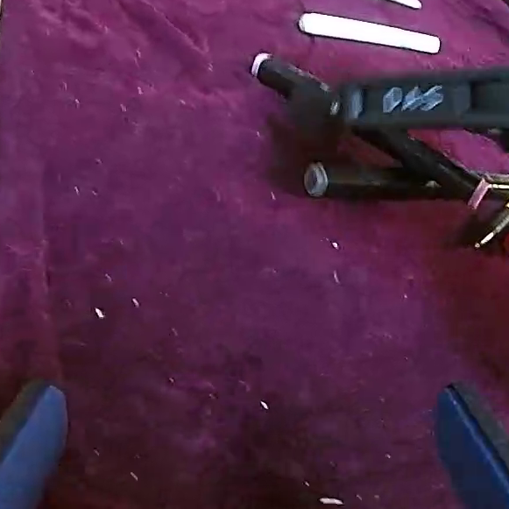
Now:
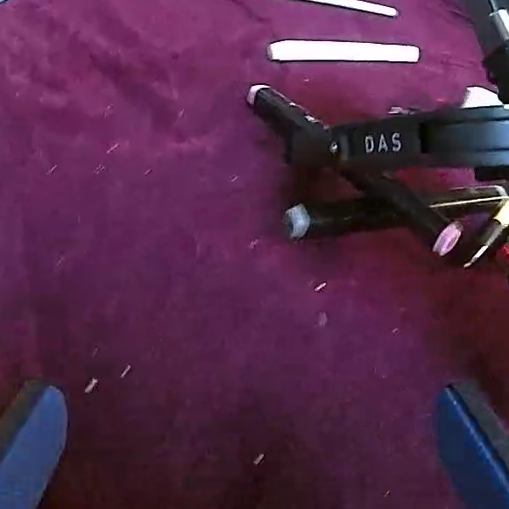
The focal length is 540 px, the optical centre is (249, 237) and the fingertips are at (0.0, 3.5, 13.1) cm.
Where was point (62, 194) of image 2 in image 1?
[85, 128]
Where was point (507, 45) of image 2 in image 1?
out of view
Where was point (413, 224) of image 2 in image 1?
[432, 193]
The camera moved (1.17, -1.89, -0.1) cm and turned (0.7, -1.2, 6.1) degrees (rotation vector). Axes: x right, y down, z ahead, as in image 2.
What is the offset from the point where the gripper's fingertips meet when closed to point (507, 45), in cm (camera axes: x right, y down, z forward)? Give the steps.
Match in image 1: out of view, so can't triangulate
Depth ≈ 15.6 cm
Right of the camera ≈ 8.6 cm
Down from the camera ≈ -6.4 cm
Offset = (right, down, depth) − fingertips = (8.6, -6.4, 15.6) − (0.0, 3.5, 13.1) = (8.6, -9.9, 2.5) cm
Between the fingers? no
